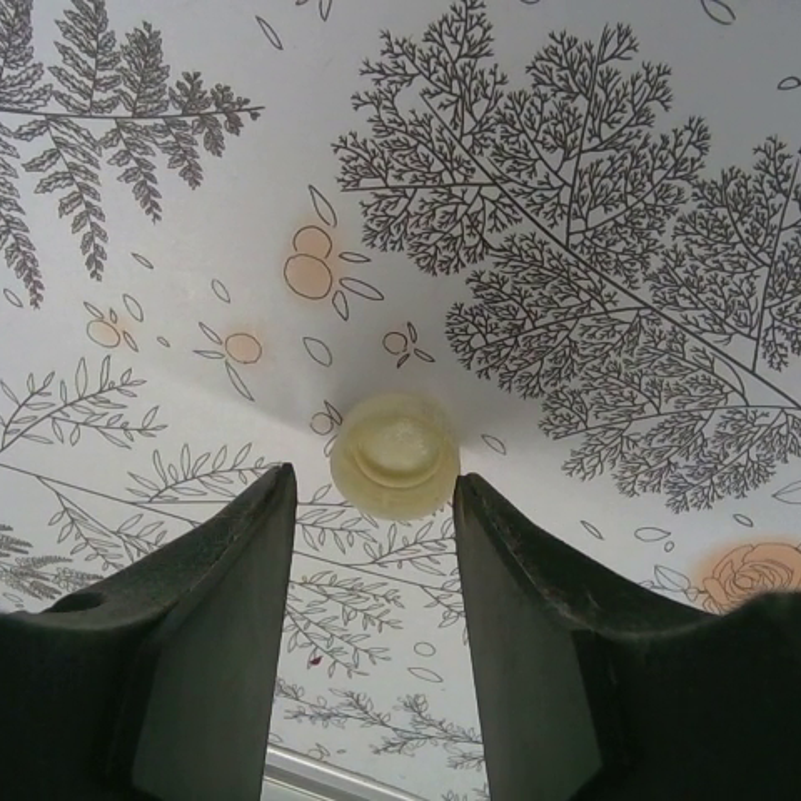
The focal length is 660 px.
Prompt: How far do I shift left or right to line up with the pale yellow cap seen at x=396, y=451, in mm?
Response: right: 5 millimetres

Prompt: What's the distance from my viewpoint to the pale yellow cap seen at x=396, y=451, in mm?
Response: about 157 millimetres

